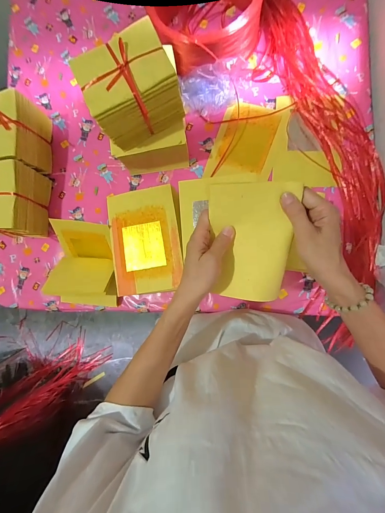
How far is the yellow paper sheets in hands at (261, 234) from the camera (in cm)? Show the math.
Opposite edges: (257, 182), (257, 302)
Actual span ≈ 16.1 cm
Apparent span = 302 - 182 = 120 px
Focal length ≈ 250 px
Depth = focal length × actual span / apparent span = 250 × 16.1 / 120 = 33.5 cm
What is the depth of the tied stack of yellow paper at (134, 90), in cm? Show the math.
Opposite edges: (112, 37), (161, 132)
Actual span ≈ 21.0 cm
Apparent span = √((161 - 112)² + (132 - 37)²) = 107 px
Depth = focal length × actual span / apparent span = 250 × 21.0 / 107 = 49.1 cm
